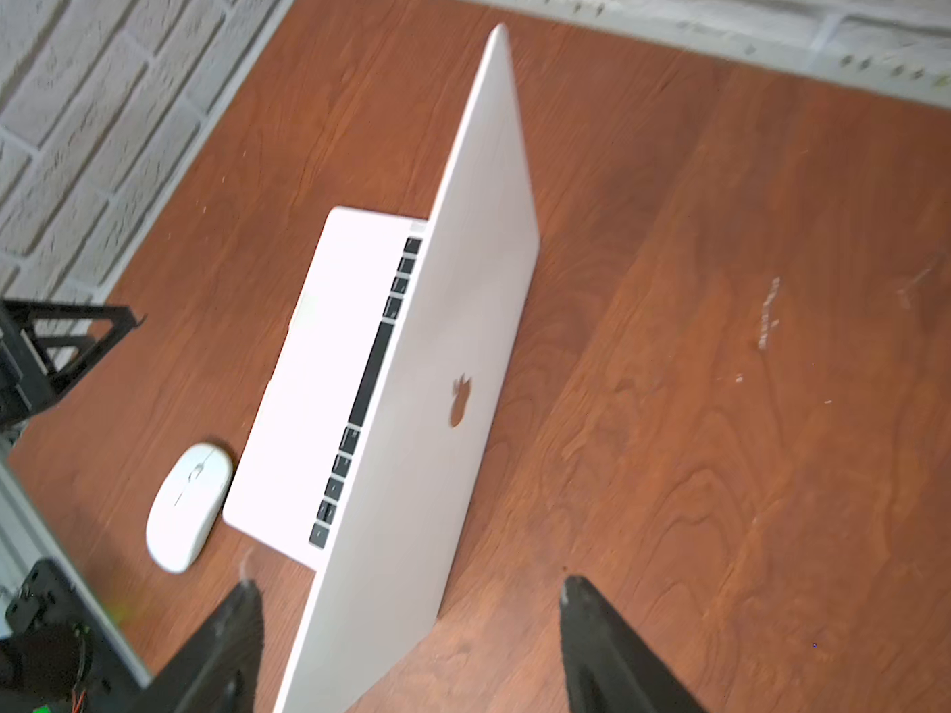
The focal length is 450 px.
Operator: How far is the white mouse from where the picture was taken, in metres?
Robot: Maybe 0.424 metres.
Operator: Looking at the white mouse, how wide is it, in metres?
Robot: Around 0.060 metres, I'd say.
